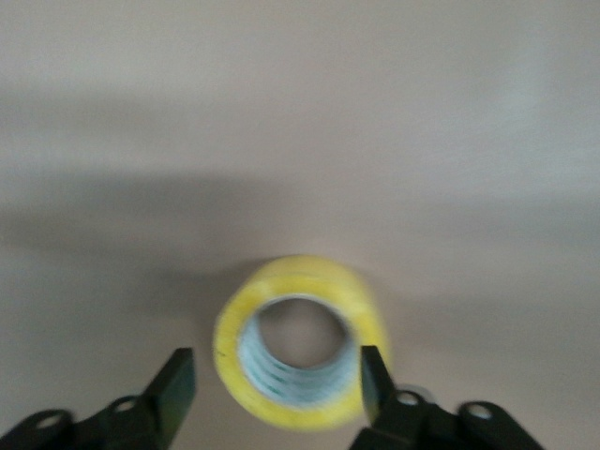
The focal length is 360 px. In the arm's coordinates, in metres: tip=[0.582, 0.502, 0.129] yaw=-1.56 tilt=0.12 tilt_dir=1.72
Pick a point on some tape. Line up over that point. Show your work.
Tape: at (311, 398)
Spot straight below the gripper: (306, 281)
Error right in the image ≈ 0.008 m
Error up in the image ≈ -0.069 m
Image right, in the arm's axes = (cos(yaw), sin(yaw)) = (cos(-1.56), sin(-1.56)) = (0.011, -1.000)
Image up, in the arm's axes = (-sin(yaw), cos(yaw)) = (1.000, 0.011)
Move = error right × image right + error up × image up = 0.008 × (0.011, -1.000) + (-0.069) × (1.000, 0.011) = (-0.069, -0.009) m
New position = tip + move = (0.582, 0.502) + (-0.069, -0.009) = (0.513, 0.493) m
Distance to move = √((-0.069)² + (-0.009)²) = 0.070 m
Lined up already (within 0.02 m)? 0.070 ≥ 0.02, so no
